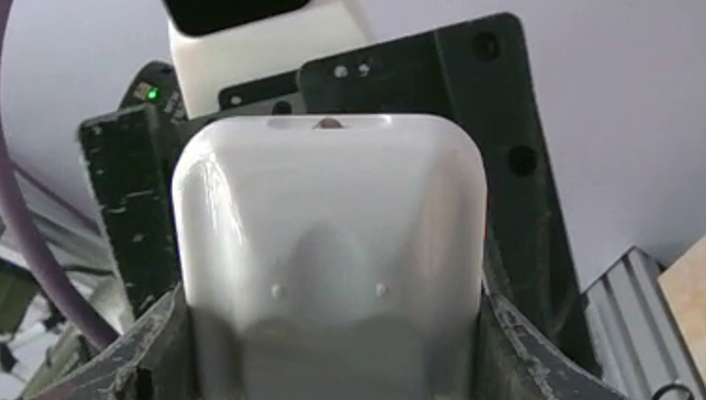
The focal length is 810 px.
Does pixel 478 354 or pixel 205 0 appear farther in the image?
pixel 205 0

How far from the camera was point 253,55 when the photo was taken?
0.782ft

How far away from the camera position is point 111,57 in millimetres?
714

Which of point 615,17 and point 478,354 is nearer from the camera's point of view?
point 478,354

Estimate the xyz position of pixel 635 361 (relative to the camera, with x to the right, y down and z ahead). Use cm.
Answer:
(25.3, 14.5, 72.0)

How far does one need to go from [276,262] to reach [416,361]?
0.027m

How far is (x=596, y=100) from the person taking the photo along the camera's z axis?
2.354ft

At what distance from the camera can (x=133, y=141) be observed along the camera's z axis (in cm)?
21.2

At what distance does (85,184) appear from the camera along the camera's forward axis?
2.585ft

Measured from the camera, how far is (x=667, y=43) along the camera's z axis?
0.685 metres

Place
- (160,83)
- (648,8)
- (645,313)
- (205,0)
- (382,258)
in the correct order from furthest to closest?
(645,313)
(648,8)
(160,83)
(205,0)
(382,258)

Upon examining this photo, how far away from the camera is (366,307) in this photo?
0.399ft

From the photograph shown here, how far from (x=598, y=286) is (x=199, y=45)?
2.182 ft

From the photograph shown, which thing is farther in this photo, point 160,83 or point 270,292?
point 160,83

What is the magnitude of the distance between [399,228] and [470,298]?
0.019m

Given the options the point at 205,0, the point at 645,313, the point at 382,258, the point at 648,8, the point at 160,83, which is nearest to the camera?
the point at 382,258

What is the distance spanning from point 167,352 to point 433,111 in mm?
116

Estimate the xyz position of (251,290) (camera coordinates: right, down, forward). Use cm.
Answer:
(-1.5, 1.4, 12.3)

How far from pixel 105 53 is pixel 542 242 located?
599mm

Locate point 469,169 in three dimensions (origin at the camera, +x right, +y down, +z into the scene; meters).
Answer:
(0.018, -0.005, 0.125)

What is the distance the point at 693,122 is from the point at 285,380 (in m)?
0.684

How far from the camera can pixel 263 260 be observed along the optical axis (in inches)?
4.77

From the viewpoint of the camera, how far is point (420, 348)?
0.408 feet
